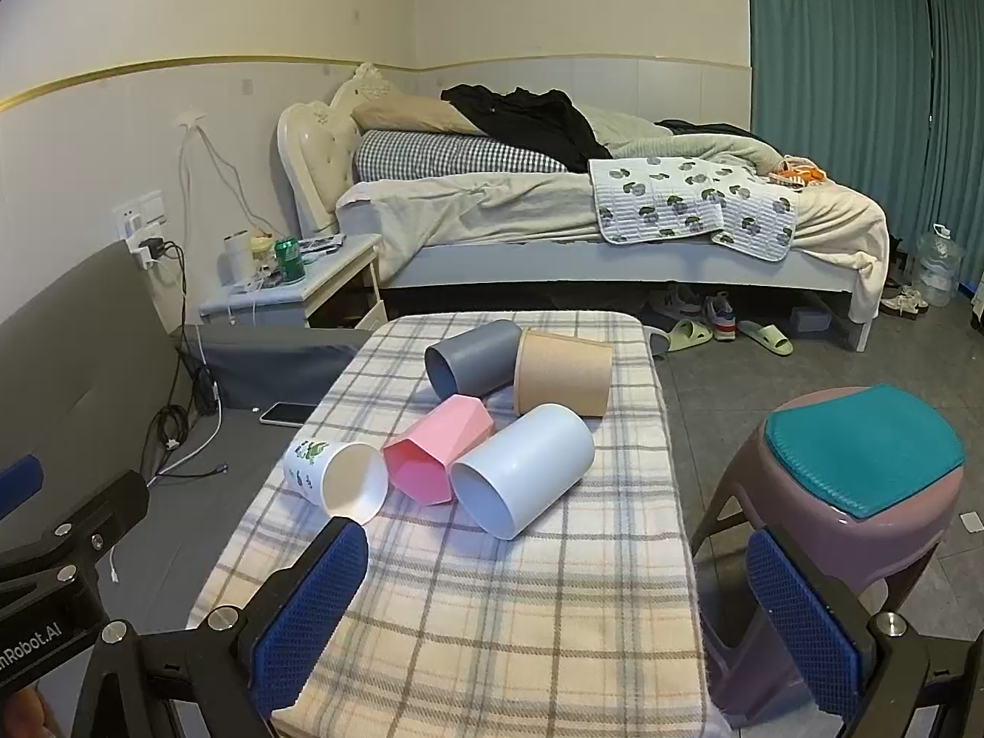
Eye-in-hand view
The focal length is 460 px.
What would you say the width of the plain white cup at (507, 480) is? 6.6 centimeters
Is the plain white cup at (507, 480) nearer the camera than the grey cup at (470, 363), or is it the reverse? the plain white cup
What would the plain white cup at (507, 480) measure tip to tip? 11.5 centimeters
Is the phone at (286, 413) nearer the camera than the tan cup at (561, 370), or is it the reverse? the tan cup
